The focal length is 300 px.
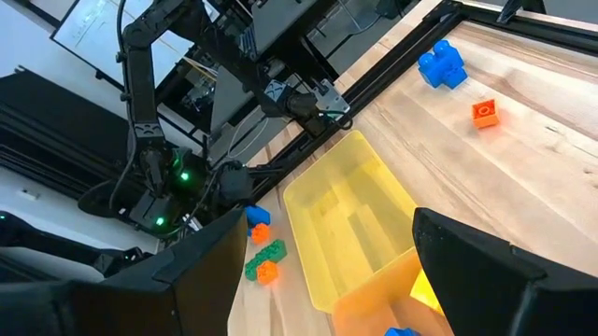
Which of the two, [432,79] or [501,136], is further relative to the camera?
[432,79]

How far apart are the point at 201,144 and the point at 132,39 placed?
330.8cm

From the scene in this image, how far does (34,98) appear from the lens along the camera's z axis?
2.317 m

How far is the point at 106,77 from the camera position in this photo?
2935 mm

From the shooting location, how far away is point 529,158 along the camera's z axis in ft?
1.253

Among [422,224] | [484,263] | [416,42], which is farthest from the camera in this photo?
[416,42]

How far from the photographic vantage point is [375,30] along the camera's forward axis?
8.431ft

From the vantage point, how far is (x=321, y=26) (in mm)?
3435

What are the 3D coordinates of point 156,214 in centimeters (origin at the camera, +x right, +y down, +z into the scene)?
(-24.1, 7.4, 48.9)

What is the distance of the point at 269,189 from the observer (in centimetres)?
74.4

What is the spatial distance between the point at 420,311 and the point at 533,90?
34.5 cm

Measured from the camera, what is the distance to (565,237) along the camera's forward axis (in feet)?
1.034

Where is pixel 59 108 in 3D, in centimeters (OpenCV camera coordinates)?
(-201.6, -49.2, 245.9)

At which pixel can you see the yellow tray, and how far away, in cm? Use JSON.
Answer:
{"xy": [350, 219], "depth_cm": 52.3}

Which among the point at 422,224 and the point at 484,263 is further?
the point at 422,224

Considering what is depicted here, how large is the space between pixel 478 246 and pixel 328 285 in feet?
1.422

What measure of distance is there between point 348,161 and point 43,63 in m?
3.422

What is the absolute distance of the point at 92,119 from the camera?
2701mm
